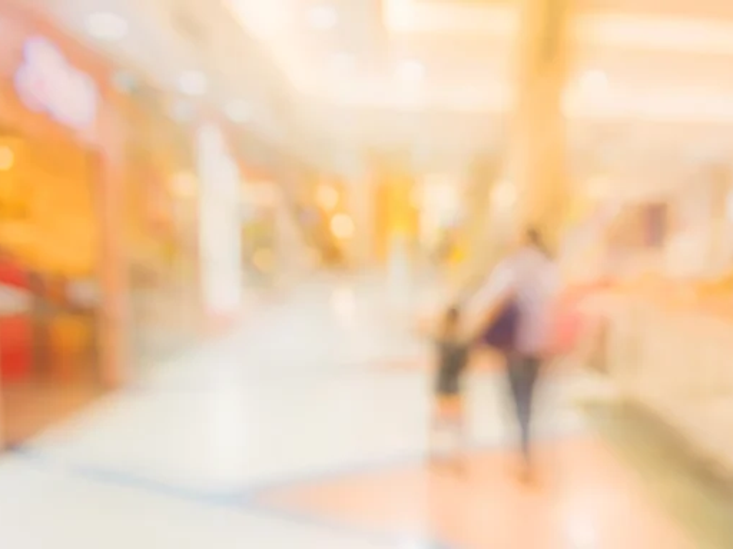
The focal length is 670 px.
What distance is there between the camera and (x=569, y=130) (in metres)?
2.66

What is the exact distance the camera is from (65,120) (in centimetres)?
376

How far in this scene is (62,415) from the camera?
3.95m

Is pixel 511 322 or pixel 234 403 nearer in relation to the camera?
pixel 511 322

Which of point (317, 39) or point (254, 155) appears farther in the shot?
point (254, 155)

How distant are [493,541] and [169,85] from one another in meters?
3.38

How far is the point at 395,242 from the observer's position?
3161 millimetres

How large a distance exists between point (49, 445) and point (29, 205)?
1.32m

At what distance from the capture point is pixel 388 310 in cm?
417

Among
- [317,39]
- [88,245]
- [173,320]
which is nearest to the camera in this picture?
[317,39]

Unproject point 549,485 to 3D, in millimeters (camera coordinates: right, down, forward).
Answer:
(770, 890, 2784)

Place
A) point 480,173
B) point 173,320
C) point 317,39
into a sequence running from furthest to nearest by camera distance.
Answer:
point 173,320 → point 317,39 → point 480,173

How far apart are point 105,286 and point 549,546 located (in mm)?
3240

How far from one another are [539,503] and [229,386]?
2.45 m

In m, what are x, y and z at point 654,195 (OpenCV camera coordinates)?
(1.10, -0.30, 2.50)

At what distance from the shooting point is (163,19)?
3318 millimetres

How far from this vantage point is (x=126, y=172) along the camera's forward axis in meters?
4.44

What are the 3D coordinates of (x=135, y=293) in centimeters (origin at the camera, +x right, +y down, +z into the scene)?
(-159, 13, 466)

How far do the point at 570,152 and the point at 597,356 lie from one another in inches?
40.0

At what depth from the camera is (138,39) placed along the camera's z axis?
359 cm

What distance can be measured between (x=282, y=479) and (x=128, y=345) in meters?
2.12

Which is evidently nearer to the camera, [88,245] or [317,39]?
[317,39]

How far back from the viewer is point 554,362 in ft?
9.73
